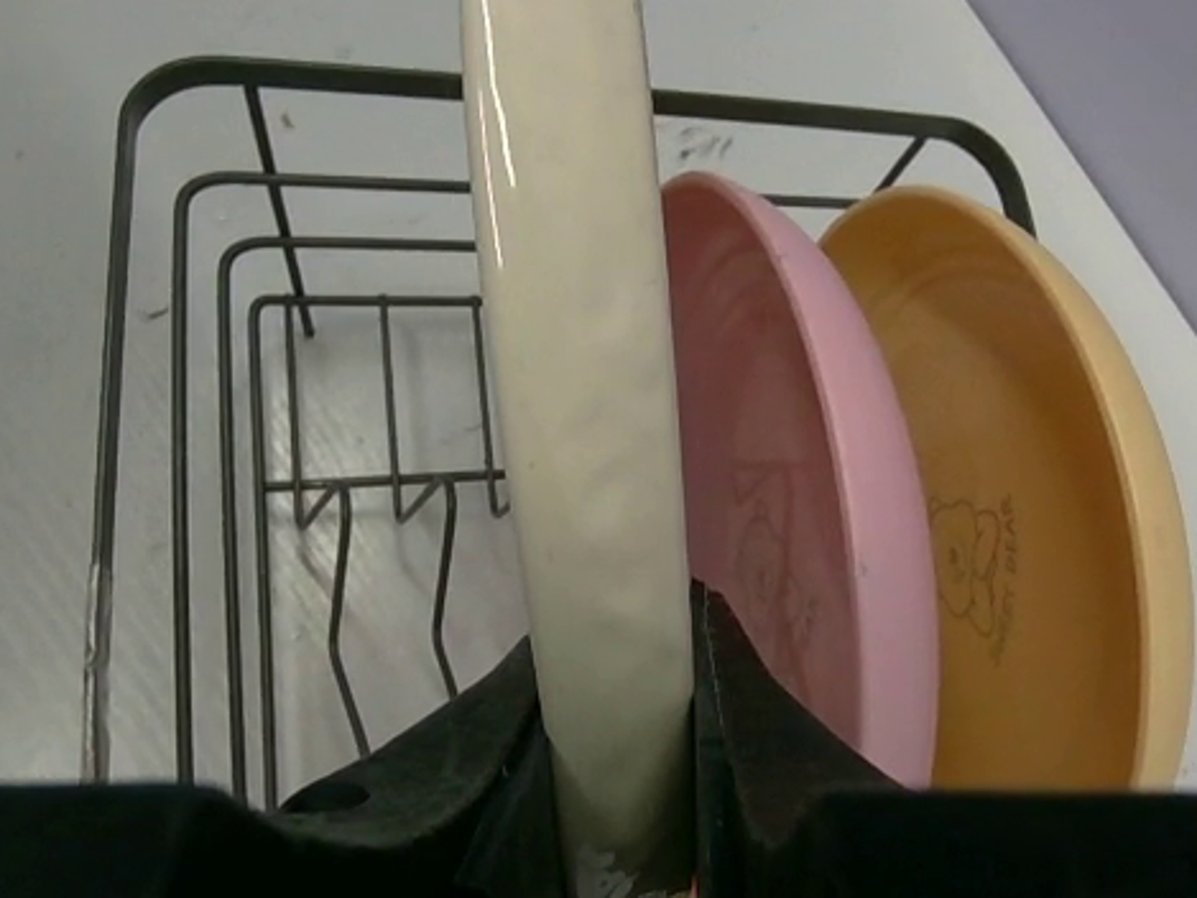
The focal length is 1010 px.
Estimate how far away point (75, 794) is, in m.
0.03
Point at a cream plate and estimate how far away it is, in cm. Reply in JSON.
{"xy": [565, 391], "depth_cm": 8.9}
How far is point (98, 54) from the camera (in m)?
0.34
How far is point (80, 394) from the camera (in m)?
0.32
